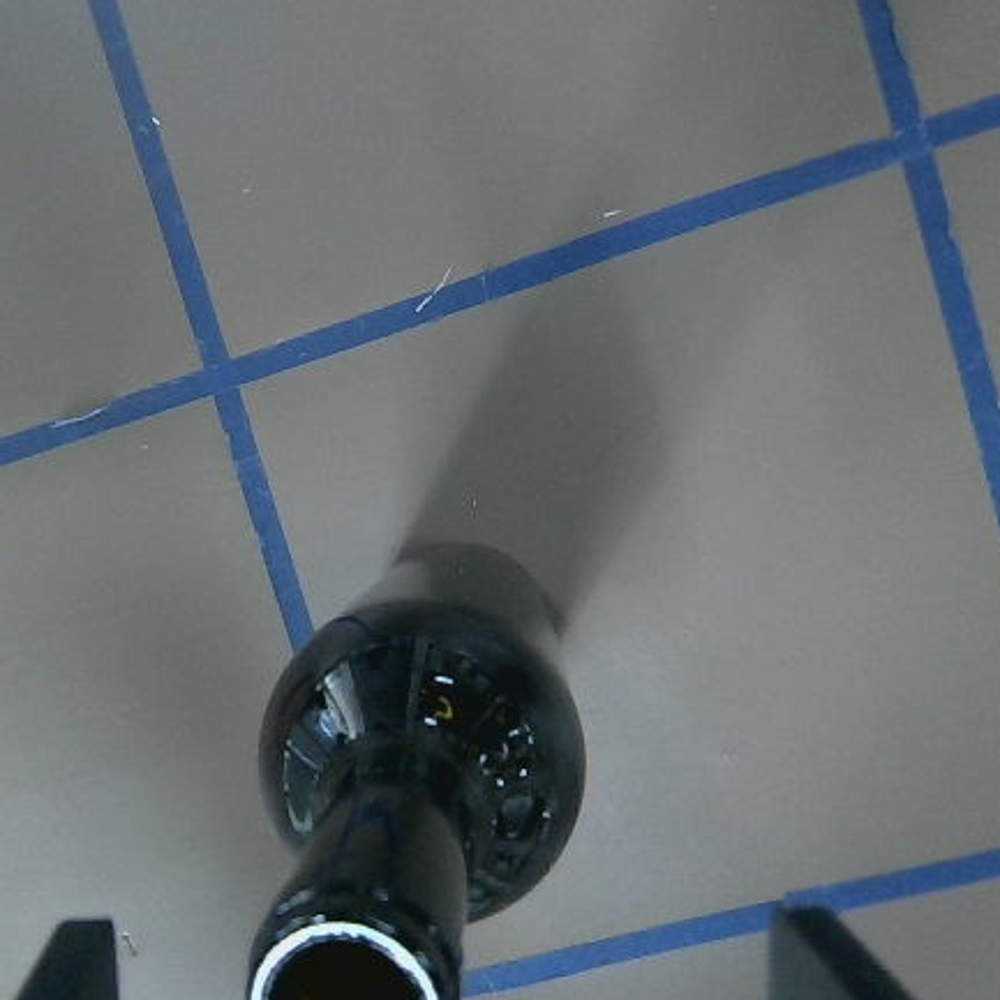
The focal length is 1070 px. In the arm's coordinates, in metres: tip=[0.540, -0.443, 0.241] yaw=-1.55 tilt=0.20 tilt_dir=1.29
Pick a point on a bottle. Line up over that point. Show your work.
Bottle: at (419, 786)
Going straight down, the gripper lands at: (441, 920)
Offset right in the image ~ -0.010 m
Offset up in the image ~ 0.009 m
Image right, in the arm's axes = (cos(yaw), sin(yaw)) = (cos(-1.55), sin(-1.55)) = (0.021, -1.000)
Image up, in the arm's axes = (-sin(yaw), cos(yaw)) = (1.000, 0.021)
Move = offset right * image right + offset up * image up = -0.010 * (0.021, -1.000) + 0.009 * (1.000, 0.021) = (0.009, 0.010) m
Goal = tip + move = (0.540, -0.443) + (0.009, 0.010) = (0.549, -0.433) m
Distance to move = sqrt(0.009**2 + 0.010**2) = 0.013 m
Lined up before the move (within 0.02 m)? 0.013 < 0.02, so yes
